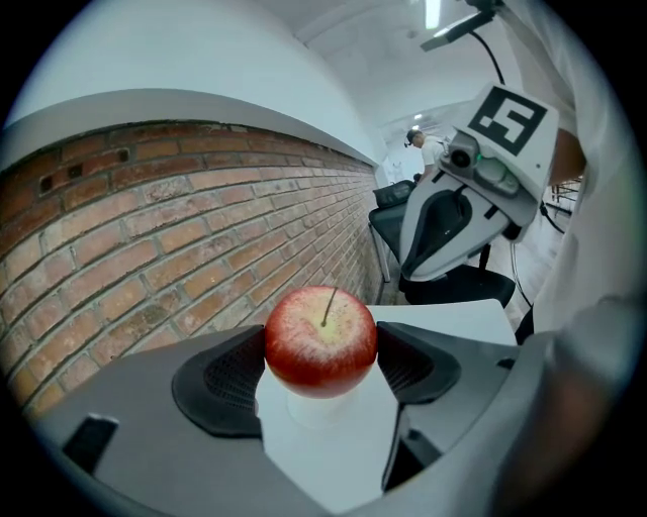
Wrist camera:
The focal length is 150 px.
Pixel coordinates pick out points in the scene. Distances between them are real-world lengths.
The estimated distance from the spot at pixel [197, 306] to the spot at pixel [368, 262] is 125.2 centimetres.
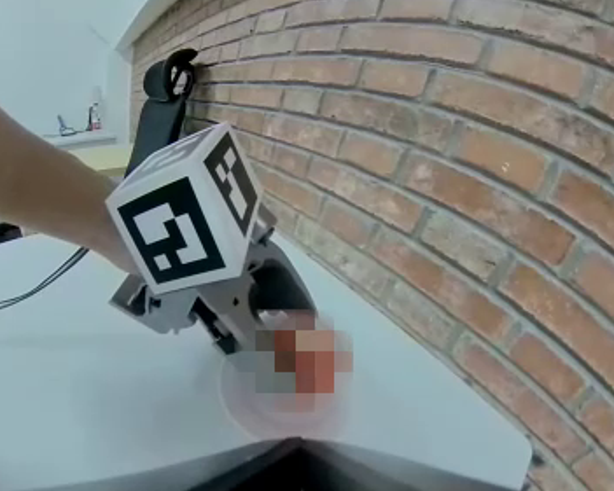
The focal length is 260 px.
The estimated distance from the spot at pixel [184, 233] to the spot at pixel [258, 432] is 18.7 centimetres.
